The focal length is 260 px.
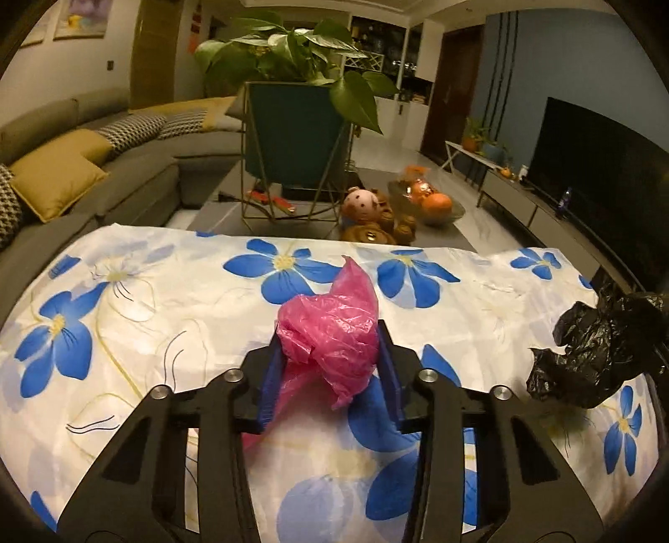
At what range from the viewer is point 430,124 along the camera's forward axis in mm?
3516

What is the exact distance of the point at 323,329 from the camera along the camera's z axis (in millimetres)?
99

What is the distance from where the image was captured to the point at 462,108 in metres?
2.654

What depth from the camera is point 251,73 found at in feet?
0.770

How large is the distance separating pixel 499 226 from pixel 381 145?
8.218 ft

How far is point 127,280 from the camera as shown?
146mm

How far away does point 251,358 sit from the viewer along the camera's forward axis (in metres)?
0.087

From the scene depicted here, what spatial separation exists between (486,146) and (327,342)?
104.69 inches

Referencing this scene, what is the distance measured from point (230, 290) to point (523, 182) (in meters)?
2.418

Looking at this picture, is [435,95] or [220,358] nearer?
[220,358]

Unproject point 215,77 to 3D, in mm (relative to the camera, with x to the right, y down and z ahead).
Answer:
(-139, -225, 217)

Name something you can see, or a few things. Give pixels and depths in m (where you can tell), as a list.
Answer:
- crumpled black plastic bag (594,351)
- crumpled pink plastic bag (335,309): 0.107 m
- blue-flowered white cloth (167,313): 0.133 m
- grey sofa (138,180): 0.778 m
- potted plant (292,133): 0.315 m
- fruit bowl (430,204): 0.610 m

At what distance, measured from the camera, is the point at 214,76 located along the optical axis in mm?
216

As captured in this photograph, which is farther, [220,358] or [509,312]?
[509,312]

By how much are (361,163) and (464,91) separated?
6.475ft

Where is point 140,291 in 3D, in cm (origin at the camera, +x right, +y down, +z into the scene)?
(-13.4, 1.8, 14.0)

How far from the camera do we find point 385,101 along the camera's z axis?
3878mm
